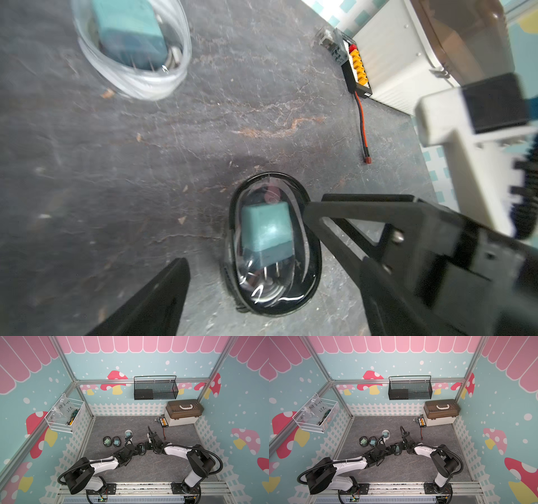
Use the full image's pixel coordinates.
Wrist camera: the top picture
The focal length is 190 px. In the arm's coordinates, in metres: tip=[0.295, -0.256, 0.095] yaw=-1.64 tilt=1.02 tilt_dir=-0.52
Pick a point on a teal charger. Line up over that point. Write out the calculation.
Teal charger: at (266, 230)
Going straight down, the gripper lands at: (225, 263)
Offset right in the picture ≈ 0.026 m
Offset up in the picture ≈ 0.023 m
Picture right, in the arm's axes = (cos(yaw), sin(yaw)) = (cos(-1.64), sin(-1.64)) = (-0.069, -0.998)
Picture up, in the arm's axes = (-sin(yaw), cos(yaw)) = (0.998, -0.069)
Move = offset right × picture right + offset up × picture up = 0.026 × (-0.069, -0.998) + 0.023 × (0.998, -0.069) = (0.021, -0.028) m
Goal = tip + move = (0.295, -0.256) + (0.021, -0.028) = (0.316, -0.284) m
Distance to move = √(0.021² + (-0.028)²) = 0.035 m
Lined up before the move (within 0.02 m)? 0.035 ≥ 0.02, so no
